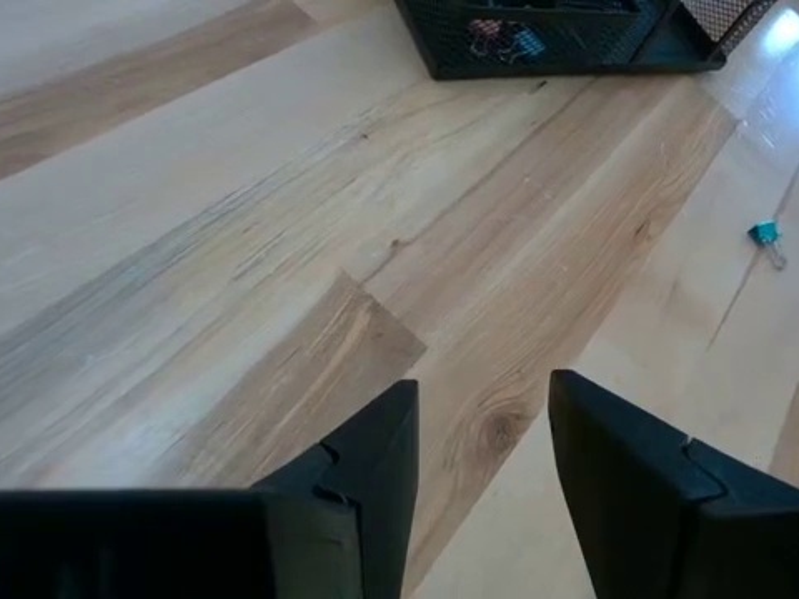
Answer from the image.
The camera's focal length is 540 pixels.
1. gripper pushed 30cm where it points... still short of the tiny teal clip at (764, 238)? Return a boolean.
false
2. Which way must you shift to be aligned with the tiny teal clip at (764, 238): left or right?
Right, judging by the image.
